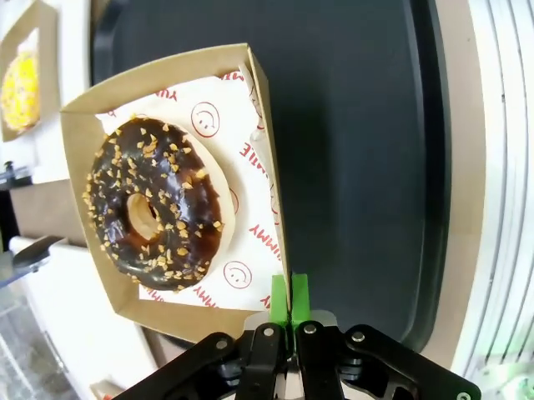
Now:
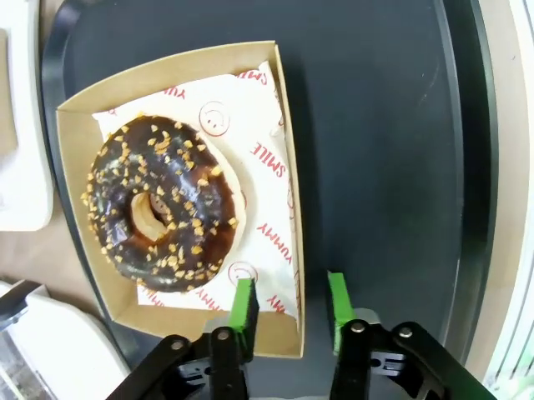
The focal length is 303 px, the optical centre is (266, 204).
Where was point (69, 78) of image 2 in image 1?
[114, 54]
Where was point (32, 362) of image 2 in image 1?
[42, 322]
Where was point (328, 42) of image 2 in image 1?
[318, 31]
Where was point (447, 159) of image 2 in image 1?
[410, 119]
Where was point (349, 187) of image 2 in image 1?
[332, 139]
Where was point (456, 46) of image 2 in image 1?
[417, 33]
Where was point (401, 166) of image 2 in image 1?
[373, 123]
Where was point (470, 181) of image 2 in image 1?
[429, 136]
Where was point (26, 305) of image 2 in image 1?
[48, 254]
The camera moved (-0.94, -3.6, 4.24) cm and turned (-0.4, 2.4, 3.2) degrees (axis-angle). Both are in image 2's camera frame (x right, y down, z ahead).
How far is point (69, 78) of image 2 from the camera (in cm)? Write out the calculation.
Same point in image 1: (114, 54)
Lens distortion: too large to triangulate
Depth ≈ 17.3 cm
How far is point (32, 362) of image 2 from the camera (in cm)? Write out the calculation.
Same point in image 1: (42, 322)
Lens distortion: too large to triangulate
Depth ≈ 34.6 cm
